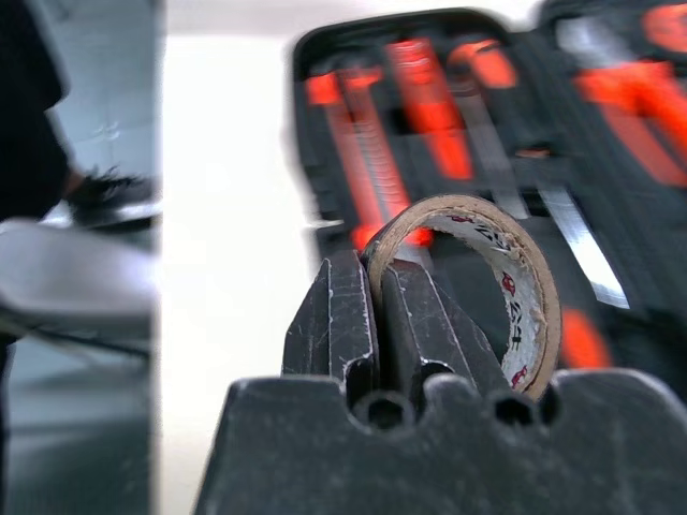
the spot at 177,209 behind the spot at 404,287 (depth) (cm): 15.1
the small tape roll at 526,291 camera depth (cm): 9.3
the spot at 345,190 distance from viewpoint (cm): 20.6
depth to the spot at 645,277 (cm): 17.9
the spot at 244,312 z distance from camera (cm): 19.7
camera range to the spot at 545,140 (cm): 21.7
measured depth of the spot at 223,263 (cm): 21.0
